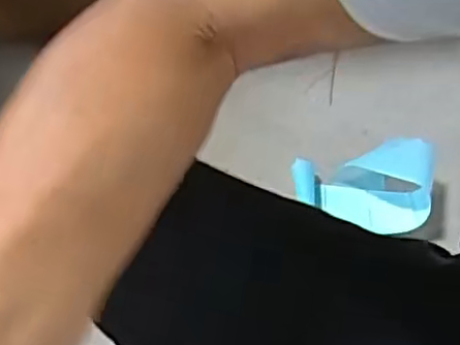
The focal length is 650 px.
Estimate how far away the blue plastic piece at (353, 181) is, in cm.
92.1
